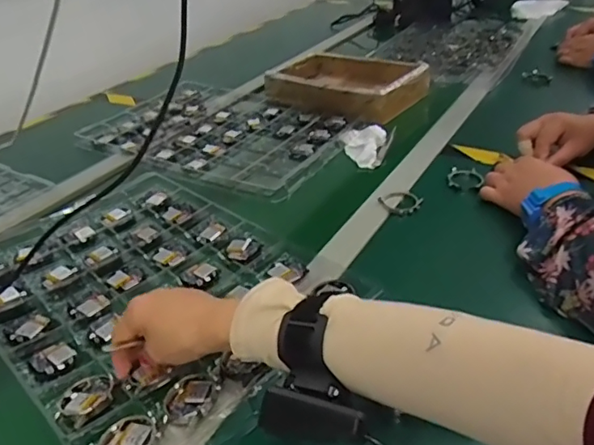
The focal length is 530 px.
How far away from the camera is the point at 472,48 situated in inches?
46.04

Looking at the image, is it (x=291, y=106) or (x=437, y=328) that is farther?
(x=291, y=106)

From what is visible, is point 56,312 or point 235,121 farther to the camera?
point 235,121

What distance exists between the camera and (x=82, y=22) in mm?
1538

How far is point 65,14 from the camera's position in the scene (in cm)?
153.0

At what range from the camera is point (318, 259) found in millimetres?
575

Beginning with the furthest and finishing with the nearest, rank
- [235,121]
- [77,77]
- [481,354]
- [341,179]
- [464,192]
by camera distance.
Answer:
[77,77]
[235,121]
[341,179]
[464,192]
[481,354]

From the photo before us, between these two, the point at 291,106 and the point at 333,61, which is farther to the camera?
the point at 333,61

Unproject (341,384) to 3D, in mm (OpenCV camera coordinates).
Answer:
(29, 107, 347)

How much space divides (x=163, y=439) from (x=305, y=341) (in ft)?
0.503

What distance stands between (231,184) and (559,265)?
441mm

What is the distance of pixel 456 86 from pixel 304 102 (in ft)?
0.998

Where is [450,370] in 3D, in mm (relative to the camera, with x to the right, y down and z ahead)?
(83, 80, 286)

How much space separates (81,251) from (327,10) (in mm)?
1193

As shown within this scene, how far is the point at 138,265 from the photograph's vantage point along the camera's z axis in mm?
613

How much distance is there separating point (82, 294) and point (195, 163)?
1.054ft

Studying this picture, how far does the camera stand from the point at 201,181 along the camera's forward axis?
787mm

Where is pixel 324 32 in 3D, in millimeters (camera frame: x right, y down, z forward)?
(80, -541, 1507)

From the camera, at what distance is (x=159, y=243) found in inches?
25.80

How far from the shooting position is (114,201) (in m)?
0.744

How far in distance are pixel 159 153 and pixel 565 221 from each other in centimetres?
61.2

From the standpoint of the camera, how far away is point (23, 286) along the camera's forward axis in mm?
593

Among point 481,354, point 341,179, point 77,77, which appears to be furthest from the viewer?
point 77,77
